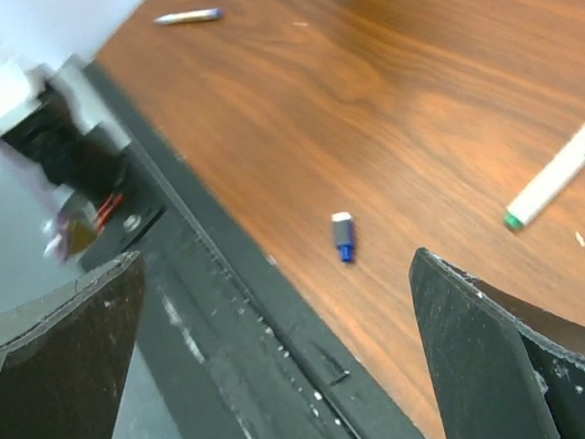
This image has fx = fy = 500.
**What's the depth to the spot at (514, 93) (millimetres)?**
384 mm

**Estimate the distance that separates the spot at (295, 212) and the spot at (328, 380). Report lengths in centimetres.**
14.5 cm

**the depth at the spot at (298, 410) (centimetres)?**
36.7 cm

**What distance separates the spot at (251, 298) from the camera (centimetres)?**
42.9 cm

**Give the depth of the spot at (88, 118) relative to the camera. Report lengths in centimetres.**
66.2 cm

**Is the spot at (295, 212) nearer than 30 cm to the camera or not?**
No

